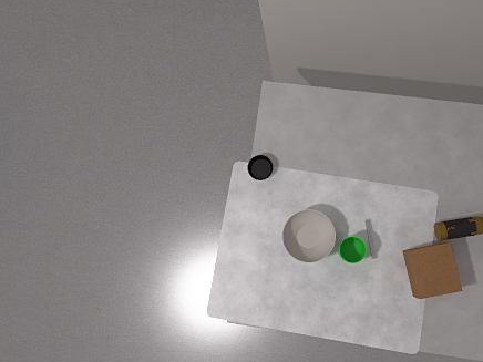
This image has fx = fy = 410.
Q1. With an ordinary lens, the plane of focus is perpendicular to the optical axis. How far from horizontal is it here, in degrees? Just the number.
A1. 13

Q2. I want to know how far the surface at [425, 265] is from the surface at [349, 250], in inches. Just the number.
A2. 7.1

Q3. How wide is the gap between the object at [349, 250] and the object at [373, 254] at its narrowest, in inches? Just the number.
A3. 0.7

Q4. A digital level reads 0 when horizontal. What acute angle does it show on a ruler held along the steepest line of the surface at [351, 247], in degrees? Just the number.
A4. 1

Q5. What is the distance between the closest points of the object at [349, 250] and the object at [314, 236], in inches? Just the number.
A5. 0.5

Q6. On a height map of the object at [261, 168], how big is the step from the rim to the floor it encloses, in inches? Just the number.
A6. 0.7

